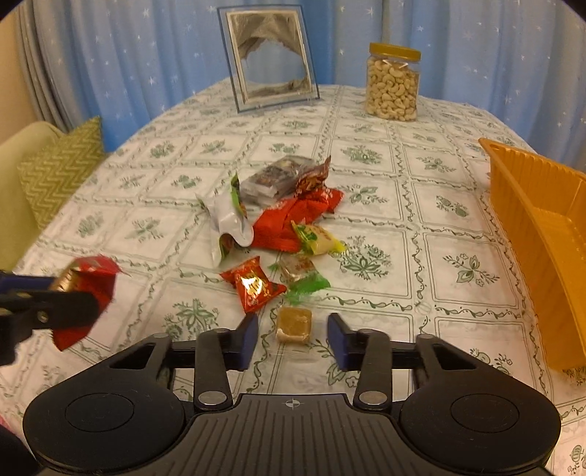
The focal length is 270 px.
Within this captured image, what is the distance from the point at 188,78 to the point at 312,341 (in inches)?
35.89

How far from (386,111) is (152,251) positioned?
1.403ft

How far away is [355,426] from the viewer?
0.157ft

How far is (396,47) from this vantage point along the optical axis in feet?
1.11

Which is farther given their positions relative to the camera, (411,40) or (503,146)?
(411,40)

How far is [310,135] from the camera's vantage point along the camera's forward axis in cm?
36.8

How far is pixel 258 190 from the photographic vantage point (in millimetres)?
253

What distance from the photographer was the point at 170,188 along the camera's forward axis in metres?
0.30

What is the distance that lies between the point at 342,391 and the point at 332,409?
0.329 feet

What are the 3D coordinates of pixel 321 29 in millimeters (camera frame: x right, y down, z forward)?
(81, -622, 571)

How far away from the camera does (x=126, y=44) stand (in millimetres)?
647

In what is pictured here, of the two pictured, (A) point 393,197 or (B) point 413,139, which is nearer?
(A) point 393,197

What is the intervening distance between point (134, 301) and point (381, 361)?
0.627 feet

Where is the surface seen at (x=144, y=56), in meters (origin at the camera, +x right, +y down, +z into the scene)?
(-0.489, -0.654, 0.636)

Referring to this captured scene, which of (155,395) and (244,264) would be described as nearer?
(155,395)

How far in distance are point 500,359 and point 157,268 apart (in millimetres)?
274

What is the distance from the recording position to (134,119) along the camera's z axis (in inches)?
34.74

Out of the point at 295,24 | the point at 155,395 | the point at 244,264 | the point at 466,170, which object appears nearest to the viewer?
the point at 155,395

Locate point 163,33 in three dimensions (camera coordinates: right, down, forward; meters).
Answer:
(-0.408, -0.702, 0.592)

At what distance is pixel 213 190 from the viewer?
0.946 ft

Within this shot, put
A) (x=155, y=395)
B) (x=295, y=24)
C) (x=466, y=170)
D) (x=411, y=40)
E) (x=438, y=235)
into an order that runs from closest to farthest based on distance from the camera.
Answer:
(x=155, y=395), (x=438, y=235), (x=466, y=170), (x=295, y=24), (x=411, y=40)

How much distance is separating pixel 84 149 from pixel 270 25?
28.14 inches

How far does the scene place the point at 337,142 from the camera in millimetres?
350
